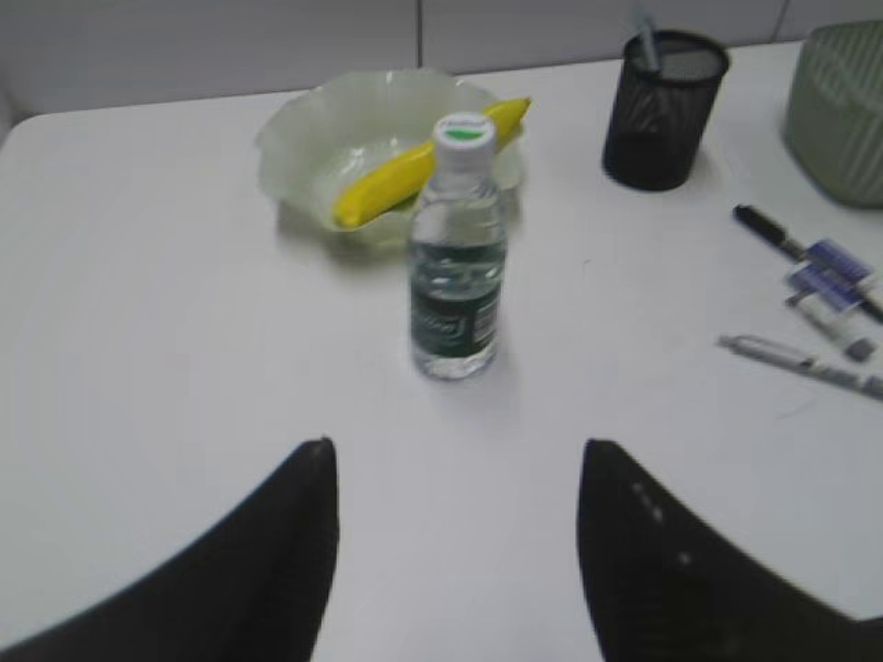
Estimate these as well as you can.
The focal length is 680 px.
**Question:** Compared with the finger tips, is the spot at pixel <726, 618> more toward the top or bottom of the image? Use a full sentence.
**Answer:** The spot at pixel <726, 618> is closer to the bottom edge than the finger tips.

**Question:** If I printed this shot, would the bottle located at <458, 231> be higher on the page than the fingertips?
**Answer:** Yes.

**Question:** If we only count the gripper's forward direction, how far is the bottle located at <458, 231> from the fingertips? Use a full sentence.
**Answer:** Along the gripper's pointing direction, the bottle located at <458, 231> lies ahead of the fingertips by 24.7 centimetres.

